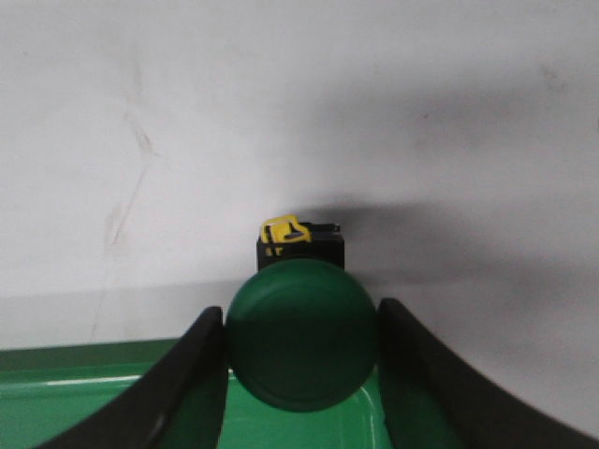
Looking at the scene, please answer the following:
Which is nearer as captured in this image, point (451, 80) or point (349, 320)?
point (349, 320)

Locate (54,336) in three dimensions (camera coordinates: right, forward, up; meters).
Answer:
(-0.107, 0.200, -0.052)

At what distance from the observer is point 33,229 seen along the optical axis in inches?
7.80

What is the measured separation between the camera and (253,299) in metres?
0.104

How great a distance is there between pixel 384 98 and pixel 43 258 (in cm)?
16.2

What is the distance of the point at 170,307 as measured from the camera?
0.200m

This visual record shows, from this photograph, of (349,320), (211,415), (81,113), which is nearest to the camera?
(211,415)

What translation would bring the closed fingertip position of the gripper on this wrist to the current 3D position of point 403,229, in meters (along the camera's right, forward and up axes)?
(0.044, 0.086, 0.025)

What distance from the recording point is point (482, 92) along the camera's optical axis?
0.653ft

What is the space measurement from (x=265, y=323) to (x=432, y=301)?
0.404 feet

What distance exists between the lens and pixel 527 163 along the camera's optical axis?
0.202 meters

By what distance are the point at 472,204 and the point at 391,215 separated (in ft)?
0.117

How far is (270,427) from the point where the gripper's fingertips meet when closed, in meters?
0.114

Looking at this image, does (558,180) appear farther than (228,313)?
Yes

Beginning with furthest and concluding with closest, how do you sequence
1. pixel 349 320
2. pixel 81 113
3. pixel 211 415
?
pixel 81 113 > pixel 349 320 > pixel 211 415

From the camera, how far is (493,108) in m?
0.200

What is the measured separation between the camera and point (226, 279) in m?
0.200

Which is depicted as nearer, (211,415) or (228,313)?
(211,415)

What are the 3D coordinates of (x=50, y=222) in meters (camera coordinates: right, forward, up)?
(-0.108, 0.198, -0.003)

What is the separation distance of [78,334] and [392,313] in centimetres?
15.4

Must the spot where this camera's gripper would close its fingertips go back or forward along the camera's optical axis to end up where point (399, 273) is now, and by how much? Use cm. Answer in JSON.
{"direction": "forward", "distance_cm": 8.7}

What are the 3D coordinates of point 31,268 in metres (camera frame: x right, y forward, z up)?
(-0.117, 0.198, -0.023)

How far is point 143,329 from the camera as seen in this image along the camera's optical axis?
200 mm

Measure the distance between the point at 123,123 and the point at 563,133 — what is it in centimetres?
19.0

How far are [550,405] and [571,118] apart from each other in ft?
0.421

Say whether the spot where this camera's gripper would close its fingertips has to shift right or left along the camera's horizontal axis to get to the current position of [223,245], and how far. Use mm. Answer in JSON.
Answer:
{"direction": "left", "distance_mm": 36}

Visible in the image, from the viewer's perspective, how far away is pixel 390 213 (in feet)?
0.664
